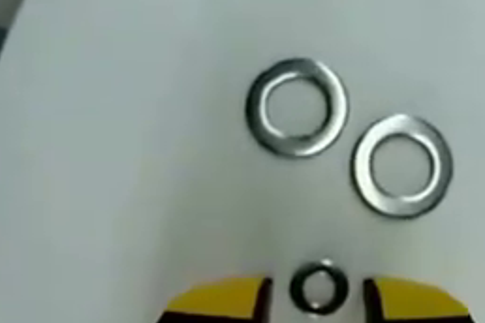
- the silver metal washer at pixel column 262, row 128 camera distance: 13.6 centimetres.
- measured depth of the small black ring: 12.2 centimetres.
